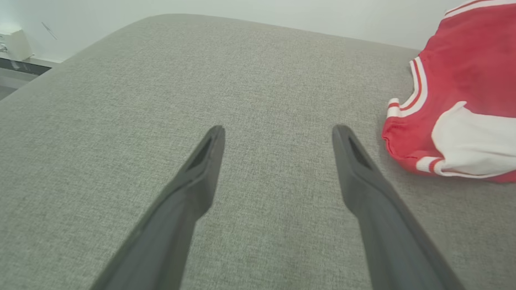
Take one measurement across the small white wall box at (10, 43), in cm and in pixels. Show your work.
Real span ≈ 11.2 cm
Opposite edges: (2, 24), (18, 60)
Span in pixels = √((18 - 2)² + (60 - 24)²) = 39 px
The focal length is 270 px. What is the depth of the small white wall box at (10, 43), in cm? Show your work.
Depth = focal length · real span / span in pixels = 270 · 11.2 / 39 = 77.5 cm
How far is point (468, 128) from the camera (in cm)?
21.4
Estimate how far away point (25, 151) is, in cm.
20.2
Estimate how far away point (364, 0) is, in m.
0.554
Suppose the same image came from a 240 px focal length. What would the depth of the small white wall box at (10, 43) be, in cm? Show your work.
Depth = focal length · real span / span in pixels = 240 · 11.2 / 39 = 68.9 cm
